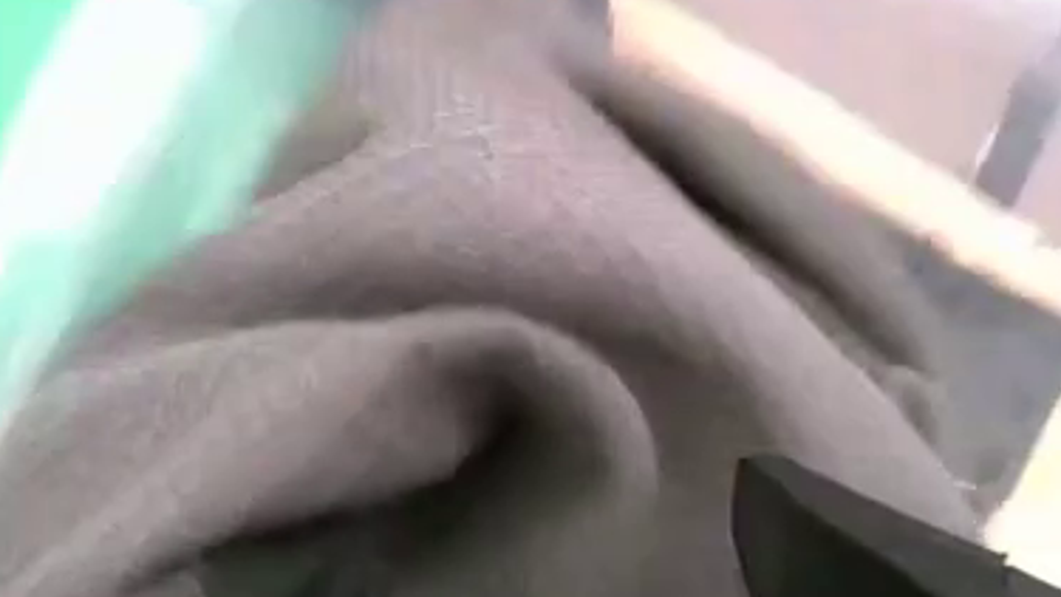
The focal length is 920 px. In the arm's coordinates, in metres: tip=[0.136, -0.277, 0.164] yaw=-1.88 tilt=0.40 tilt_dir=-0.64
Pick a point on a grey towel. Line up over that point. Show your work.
Grey towel: at (538, 304)
Where the gripper would land: (557, 477)
Gap right in the picture: about -0.002 m
Gap up in the picture: about 0.022 m
Picture right, in the arm's axes = (cos(yaw), sin(yaw)) = (cos(-1.88), sin(-1.88)) = (-0.304, -0.953)
Picture up, in the arm's axes = (-sin(yaw), cos(yaw)) = (0.953, -0.304)
Move = gap right * picture right + gap up * picture up = -0.002 * (-0.304, -0.953) + 0.022 * (0.953, -0.304) = (0.022, -0.005) m
New position = tip + move = (0.136, -0.277) + (0.022, -0.005) = (0.158, -0.282) m
Distance to move = sqrt(0.022^2 + (-0.005)^2) = 0.023 m
Lined up before moving (within 0.02 m)? 0.023 >= 0.02, so no
